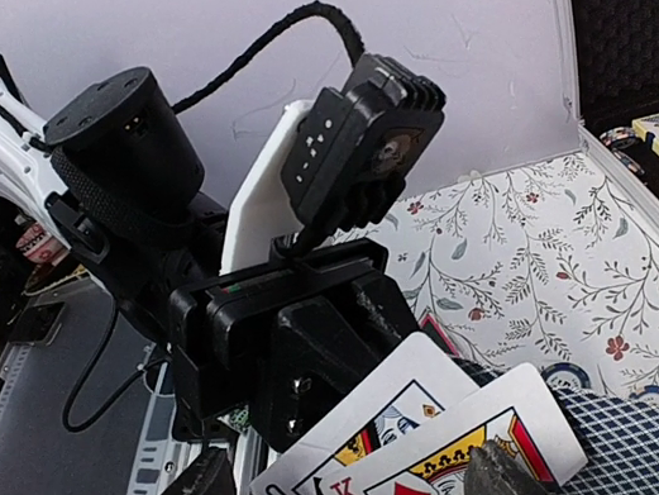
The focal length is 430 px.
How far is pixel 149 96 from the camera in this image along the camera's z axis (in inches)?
6.27

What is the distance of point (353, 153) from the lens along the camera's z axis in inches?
4.40

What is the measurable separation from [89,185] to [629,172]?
0.403 metres

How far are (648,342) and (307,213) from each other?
27.3 centimetres

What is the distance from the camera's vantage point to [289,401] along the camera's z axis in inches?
5.60

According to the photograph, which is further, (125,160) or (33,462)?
(33,462)

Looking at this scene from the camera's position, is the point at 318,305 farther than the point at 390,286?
No

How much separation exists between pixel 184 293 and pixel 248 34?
1.188 feet

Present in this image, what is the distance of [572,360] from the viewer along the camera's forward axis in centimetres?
26.5

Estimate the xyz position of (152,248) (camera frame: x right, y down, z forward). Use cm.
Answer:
(-8.7, 0.1, 19.9)

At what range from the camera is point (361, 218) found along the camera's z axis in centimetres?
13.9

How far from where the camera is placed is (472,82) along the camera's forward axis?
0.431 metres

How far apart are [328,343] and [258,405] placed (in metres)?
0.046

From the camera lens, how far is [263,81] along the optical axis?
447 millimetres

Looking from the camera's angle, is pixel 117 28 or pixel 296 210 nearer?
pixel 296 210

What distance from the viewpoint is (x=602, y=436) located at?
0.260ft

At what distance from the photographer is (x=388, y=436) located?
0.317ft

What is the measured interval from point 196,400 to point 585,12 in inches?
16.74

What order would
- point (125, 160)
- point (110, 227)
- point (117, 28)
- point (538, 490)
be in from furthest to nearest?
point (117, 28)
point (110, 227)
point (125, 160)
point (538, 490)

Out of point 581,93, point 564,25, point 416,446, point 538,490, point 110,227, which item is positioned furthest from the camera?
point 581,93

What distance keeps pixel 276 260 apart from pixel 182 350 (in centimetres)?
4.9

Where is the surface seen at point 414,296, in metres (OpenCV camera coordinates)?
(0.073, 0.043, 0.366)

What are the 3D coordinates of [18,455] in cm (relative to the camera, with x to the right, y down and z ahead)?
(-40.6, 26.8, 41.3)
